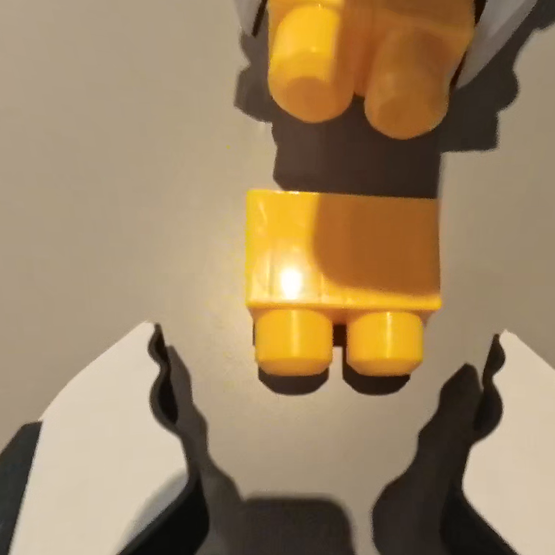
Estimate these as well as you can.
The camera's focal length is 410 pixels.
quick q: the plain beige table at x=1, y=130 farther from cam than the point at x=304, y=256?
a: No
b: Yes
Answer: b
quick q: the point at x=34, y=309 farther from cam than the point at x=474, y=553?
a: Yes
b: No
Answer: a
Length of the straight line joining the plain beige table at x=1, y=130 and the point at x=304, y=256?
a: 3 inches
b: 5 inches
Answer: b
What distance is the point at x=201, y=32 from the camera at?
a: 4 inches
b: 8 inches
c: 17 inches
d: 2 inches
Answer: b
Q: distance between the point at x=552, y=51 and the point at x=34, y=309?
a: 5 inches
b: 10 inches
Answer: b
